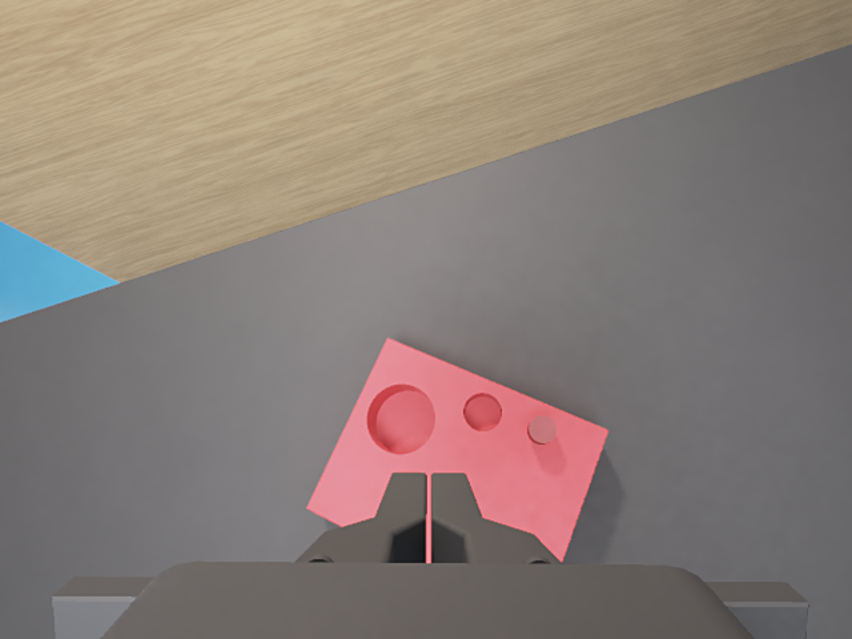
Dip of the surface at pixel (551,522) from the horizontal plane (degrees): 0
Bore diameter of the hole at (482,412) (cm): 2.6
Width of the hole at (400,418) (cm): 4.8
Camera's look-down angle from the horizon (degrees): 72
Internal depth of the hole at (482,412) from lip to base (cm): 1.8
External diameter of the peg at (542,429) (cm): 1.8
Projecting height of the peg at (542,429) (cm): 1.7
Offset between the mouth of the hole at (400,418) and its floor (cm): 3.1
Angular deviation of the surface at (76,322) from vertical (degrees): 90
